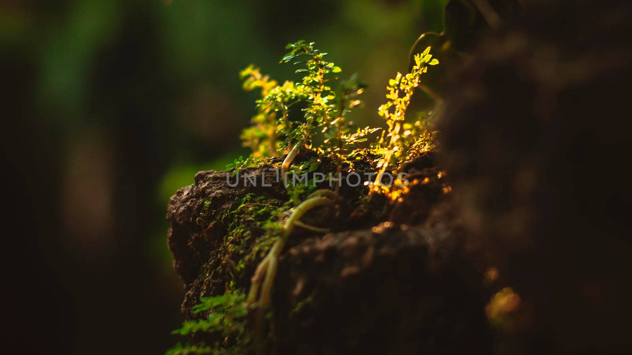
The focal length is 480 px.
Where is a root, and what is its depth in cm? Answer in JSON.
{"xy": [277, 251], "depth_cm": 17.7}
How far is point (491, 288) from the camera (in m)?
0.15
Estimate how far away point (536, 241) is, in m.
0.12
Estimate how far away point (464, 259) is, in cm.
15.1
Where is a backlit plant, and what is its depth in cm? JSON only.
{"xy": [398, 116], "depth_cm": 20.9}
